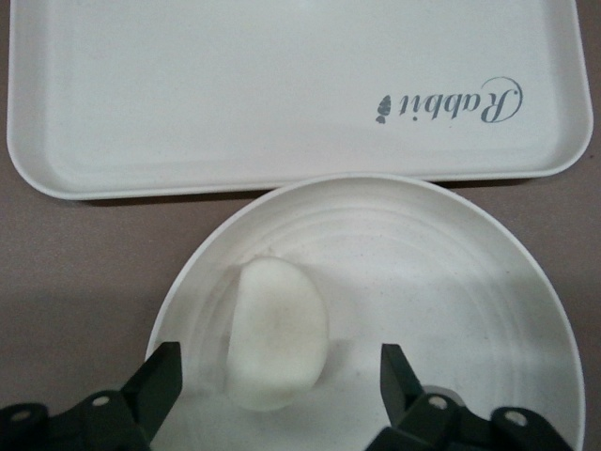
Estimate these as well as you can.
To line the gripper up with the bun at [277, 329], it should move 0.0 inches to the left and 0.8 inches up.
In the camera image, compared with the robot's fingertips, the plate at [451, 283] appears higher.
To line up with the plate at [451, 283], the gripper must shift right.
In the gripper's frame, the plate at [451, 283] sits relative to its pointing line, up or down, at 1.3 inches up.
